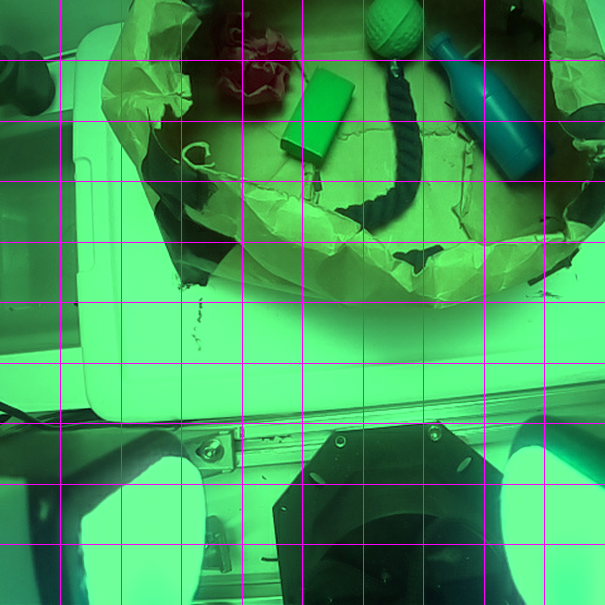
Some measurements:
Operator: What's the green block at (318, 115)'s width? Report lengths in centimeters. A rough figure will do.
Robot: 3 centimetres
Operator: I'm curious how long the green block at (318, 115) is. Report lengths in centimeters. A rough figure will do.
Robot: 6 centimetres
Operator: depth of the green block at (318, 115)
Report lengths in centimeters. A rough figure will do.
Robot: 28 centimetres
